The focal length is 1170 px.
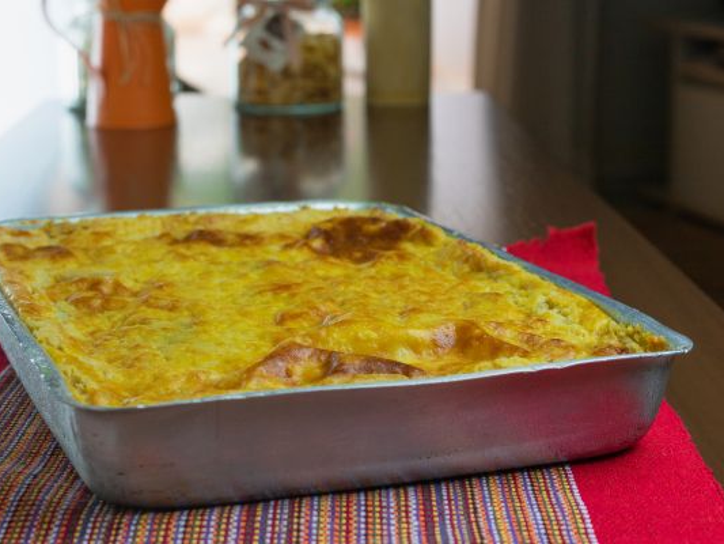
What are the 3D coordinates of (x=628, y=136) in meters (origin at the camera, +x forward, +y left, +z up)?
(4.39, -1.00, 0.51)

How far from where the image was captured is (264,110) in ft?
6.71

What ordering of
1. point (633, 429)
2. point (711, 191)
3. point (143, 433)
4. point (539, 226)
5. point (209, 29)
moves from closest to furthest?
point (143, 433), point (633, 429), point (539, 226), point (711, 191), point (209, 29)

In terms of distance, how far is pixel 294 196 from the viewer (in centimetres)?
149

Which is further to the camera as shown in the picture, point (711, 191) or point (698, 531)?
point (711, 191)

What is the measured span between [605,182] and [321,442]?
3.90 meters

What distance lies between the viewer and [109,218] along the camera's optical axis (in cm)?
105

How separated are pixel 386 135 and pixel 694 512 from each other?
4.32 ft

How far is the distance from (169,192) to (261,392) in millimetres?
954

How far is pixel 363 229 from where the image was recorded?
101cm

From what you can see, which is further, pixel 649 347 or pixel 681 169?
pixel 681 169

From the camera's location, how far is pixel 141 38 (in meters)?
1.81

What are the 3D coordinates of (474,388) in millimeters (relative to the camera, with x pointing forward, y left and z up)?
(628, -61, -63)

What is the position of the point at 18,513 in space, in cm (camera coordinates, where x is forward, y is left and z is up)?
(64, 19, -13)

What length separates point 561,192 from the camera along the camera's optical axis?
1.51 metres

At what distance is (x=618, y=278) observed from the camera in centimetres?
111

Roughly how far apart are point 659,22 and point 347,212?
10.5 feet

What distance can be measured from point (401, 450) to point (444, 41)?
3.67 m

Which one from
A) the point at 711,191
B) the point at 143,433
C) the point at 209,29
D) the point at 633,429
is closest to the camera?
the point at 143,433

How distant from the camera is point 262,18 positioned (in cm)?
197

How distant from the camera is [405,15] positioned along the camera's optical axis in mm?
2087

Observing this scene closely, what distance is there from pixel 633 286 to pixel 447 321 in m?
0.39
